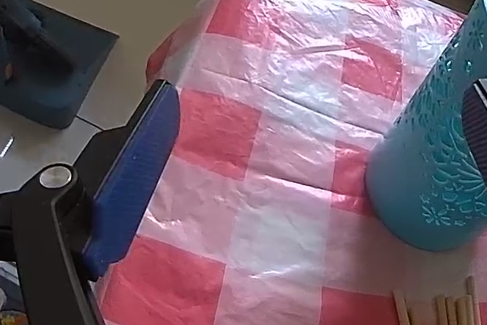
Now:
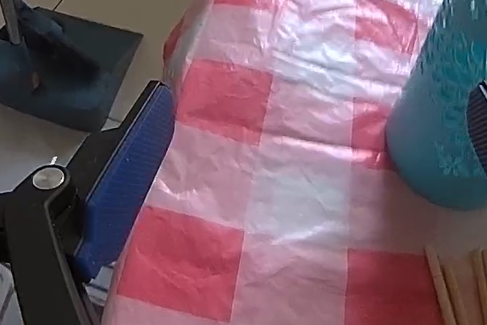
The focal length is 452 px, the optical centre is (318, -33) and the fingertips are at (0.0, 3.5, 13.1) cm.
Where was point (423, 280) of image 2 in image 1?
[390, 321]
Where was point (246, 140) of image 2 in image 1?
[232, 175]
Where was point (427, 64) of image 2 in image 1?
[419, 122]
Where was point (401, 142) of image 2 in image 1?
[382, 189]
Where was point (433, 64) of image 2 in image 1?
[426, 125]
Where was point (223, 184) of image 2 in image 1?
[208, 217]
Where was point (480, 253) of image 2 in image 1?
[443, 299]
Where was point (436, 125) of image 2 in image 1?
[423, 180]
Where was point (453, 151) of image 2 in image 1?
[438, 205]
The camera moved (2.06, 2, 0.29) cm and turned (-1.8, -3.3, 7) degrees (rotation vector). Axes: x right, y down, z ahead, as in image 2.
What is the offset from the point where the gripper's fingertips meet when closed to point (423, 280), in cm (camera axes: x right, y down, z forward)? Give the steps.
Match in image 1: (390, 321)
Lens distortion: too large to triangulate
Depth ~ 20.4 cm
Right of the camera ~ 5.9 cm
Down from the camera ~ 17.5 cm
From the fingertips = (right, down, depth) - fingertips = (5.9, 17.5, 20.4) - (0.0, 3.5, 13.1) = (5.9, 14.0, 7.3) cm
Between the fingers? no
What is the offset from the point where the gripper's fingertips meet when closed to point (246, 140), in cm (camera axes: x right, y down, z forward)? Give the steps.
Match in image 1: (232, 175)
Lens distortion: noticeable, but triangulation still works here
With the camera's turn undone = (232, 175) rotated by (1.8, 3.3, -7) degrees = (284, 164)
Parallax in x = 284 - 246 = 38 px
Pixels from centre = 284 - 318 = -34 px
Depth = (focal length * move right - pixels from centre * move ahead) / parallax = (452 * 2.06 - (-34) * 0.29) / 38 = (931.12 - (-9.86)) / 38 = 940.98 / 38 = 24.8 cm
Right of the camera ~ -4.2 cm
Down from the camera ~ 10.1 cm
From the fingertips = (right, down, depth) - fingertips = (-4.2, 10.1, 24.8) - (0.0, 3.5, 13.1) = (-4.2, 6.6, 11.7) cm
Between the fingers? no
